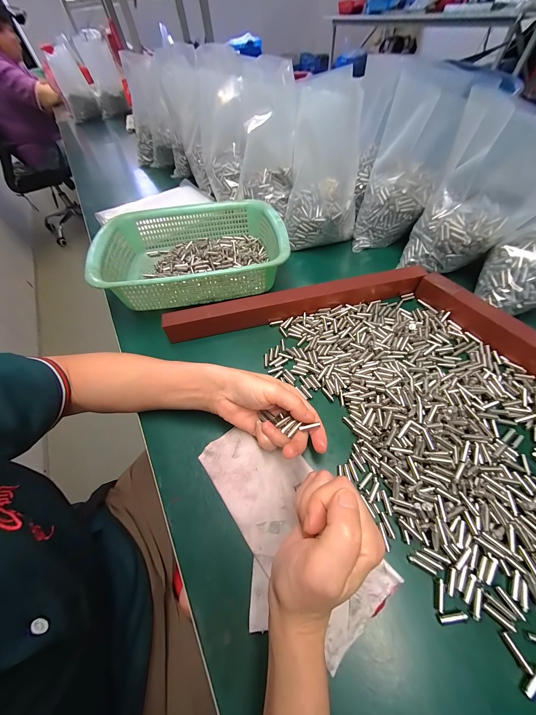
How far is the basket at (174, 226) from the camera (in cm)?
42.1
